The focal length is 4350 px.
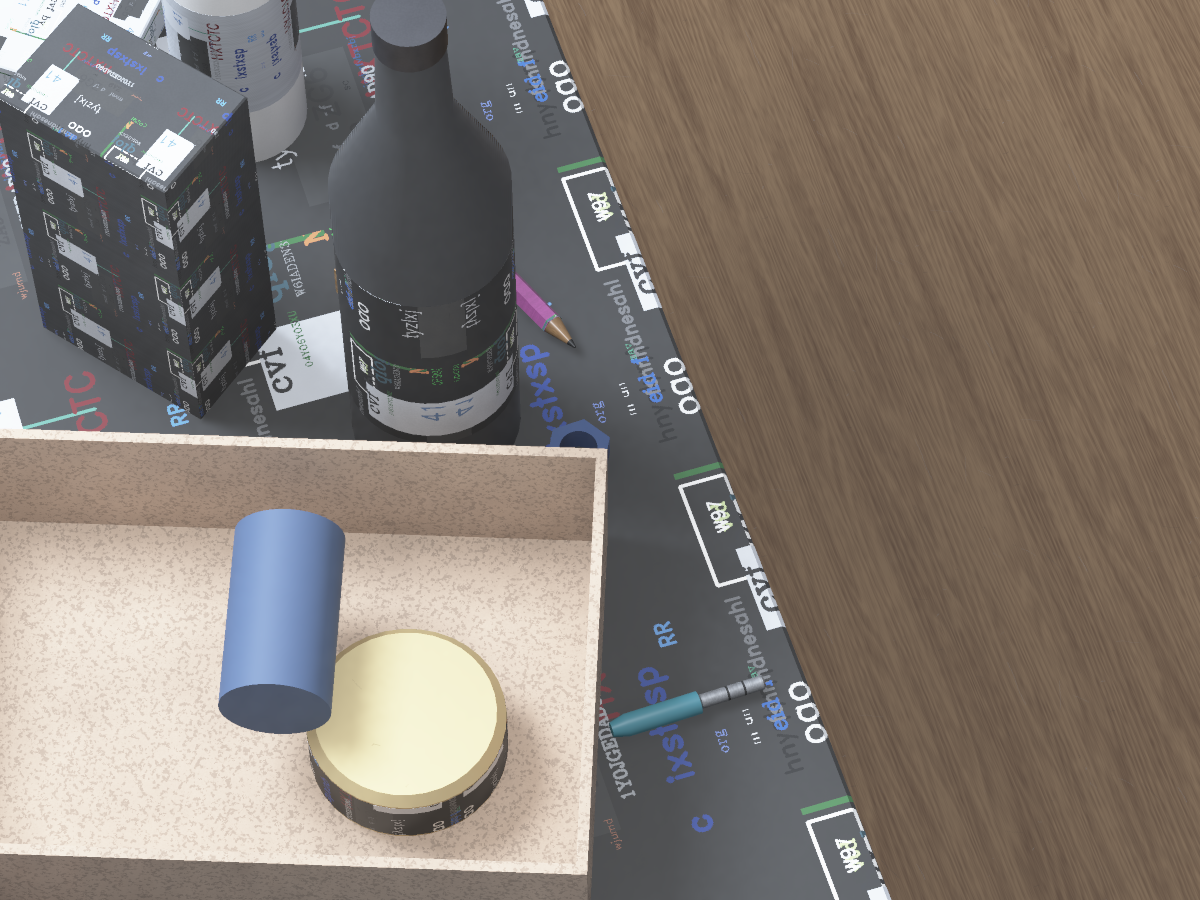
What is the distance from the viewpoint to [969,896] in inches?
112.36

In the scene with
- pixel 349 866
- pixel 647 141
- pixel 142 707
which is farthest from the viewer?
pixel 647 141

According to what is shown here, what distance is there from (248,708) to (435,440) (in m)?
0.158

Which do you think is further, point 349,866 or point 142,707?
point 142,707

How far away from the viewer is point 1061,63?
10.487 ft

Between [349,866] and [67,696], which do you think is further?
[67,696]

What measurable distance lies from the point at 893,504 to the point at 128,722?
3.960 ft

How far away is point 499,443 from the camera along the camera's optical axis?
75.84 inches

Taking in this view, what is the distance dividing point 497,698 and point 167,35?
0.356m

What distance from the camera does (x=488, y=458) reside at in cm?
185.9

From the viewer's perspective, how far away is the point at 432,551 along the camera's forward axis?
1914 mm

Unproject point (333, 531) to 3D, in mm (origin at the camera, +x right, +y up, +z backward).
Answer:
(-113, -34, -1842)

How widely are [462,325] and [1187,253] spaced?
4.512ft

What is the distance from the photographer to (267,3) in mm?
1930

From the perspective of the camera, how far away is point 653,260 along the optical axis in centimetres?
311.0

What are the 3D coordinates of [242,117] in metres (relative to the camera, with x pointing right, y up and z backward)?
(-0.150, 0.140, -1.827)

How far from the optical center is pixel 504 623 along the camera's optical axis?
1.896m
